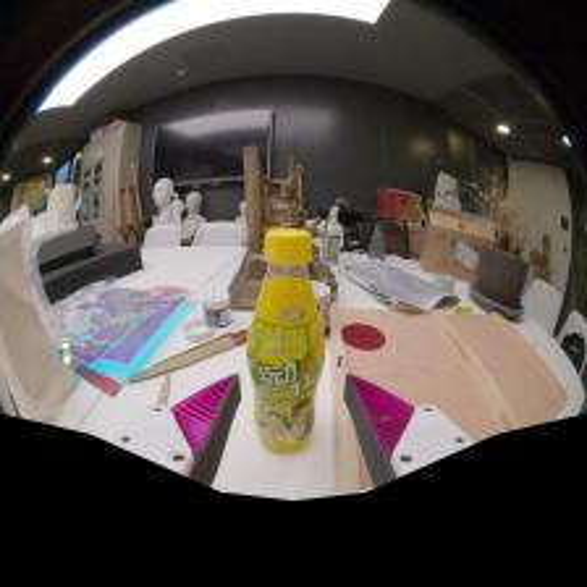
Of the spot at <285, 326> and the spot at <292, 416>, the spot at <285, 326> is higher.
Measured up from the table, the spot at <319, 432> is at 0.0 cm.
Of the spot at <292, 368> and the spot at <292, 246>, the spot at <292, 368> is lower.
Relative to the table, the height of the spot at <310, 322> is 16.6 cm.
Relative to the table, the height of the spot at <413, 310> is 0.0 cm.
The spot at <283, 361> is 14.2 cm above the table.
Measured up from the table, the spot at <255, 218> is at 19.2 cm.
